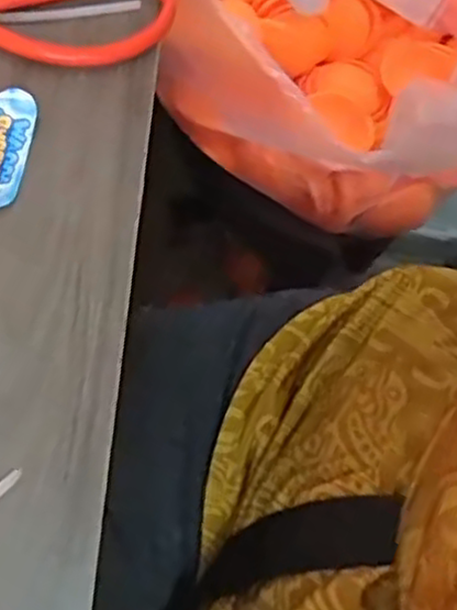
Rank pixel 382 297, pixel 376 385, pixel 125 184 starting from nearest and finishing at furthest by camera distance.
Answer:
pixel 125 184
pixel 376 385
pixel 382 297

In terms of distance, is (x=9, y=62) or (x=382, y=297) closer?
(x=9, y=62)

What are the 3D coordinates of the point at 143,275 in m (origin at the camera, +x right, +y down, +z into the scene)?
(-0.121, -0.043, 1.056)

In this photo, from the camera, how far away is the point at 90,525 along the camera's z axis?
0.265 metres

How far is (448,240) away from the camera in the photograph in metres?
1.051

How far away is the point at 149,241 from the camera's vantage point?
1058 millimetres

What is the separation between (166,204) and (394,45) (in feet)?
1.672

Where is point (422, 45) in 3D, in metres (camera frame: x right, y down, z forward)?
(0.151, -0.204, 0.590)

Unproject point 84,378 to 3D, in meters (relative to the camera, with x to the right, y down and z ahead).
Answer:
(-0.052, 0.026, 0.273)

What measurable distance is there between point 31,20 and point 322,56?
13.80 inches

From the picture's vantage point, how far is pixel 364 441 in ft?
1.024

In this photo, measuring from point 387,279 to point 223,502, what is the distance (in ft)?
0.414

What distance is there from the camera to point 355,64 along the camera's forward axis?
597 mm

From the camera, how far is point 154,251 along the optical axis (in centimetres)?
106.0

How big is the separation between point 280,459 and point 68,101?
177mm

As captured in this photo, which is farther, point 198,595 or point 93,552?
point 198,595

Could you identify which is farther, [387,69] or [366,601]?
[387,69]

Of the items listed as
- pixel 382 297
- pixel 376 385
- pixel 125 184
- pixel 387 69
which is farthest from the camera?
pixel 387 69

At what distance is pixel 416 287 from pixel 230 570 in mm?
152

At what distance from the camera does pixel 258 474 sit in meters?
0.346

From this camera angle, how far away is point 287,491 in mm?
320

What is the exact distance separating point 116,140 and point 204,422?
14.4 cm

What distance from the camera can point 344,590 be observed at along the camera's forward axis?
28.0 cm
